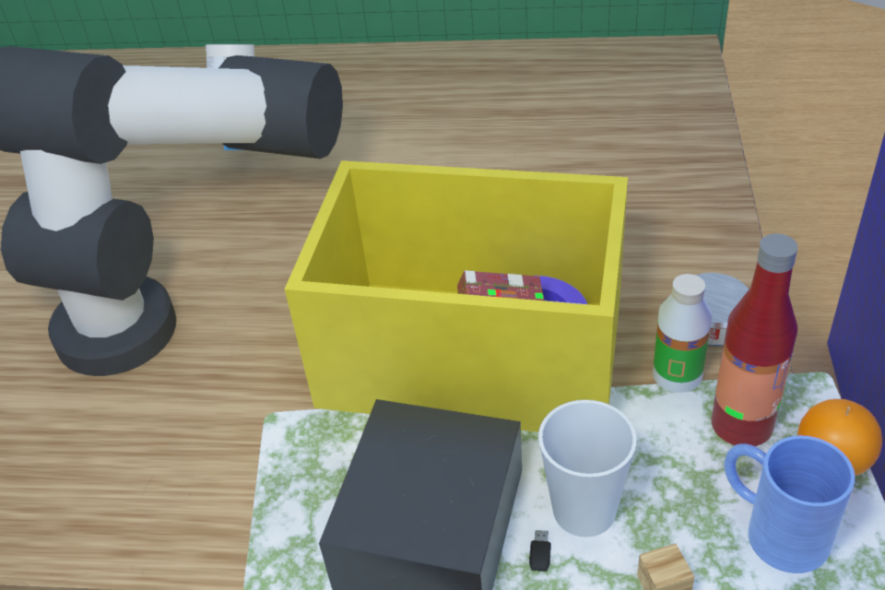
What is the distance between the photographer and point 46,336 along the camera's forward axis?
1.154m

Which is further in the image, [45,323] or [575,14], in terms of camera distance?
[575,14]

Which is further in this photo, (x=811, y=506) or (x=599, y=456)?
(x=599, y=456)

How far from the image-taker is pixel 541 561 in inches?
34.89

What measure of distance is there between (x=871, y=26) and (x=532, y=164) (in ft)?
6.402

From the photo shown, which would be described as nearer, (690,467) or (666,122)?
(690,467)

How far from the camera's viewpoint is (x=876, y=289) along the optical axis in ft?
5.520

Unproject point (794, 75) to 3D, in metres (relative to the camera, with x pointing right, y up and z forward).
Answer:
(0.937, 0.586, 2.683)

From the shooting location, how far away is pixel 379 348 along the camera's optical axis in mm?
959

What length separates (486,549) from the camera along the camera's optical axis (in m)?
0.822

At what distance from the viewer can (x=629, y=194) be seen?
49.72 inches

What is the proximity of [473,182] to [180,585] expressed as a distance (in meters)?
0.482

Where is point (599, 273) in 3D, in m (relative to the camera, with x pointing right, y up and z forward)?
(0.170, 0.023, 1.091)

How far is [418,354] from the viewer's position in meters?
0.955

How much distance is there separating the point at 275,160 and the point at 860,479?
2.742ft

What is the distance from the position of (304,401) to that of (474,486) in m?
0.259

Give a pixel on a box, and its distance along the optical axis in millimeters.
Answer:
(424,501), 860 millimeters

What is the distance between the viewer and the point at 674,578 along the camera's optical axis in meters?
0.836

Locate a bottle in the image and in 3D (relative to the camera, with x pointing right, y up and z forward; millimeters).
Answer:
(682, 336), at (231, -39, 968)
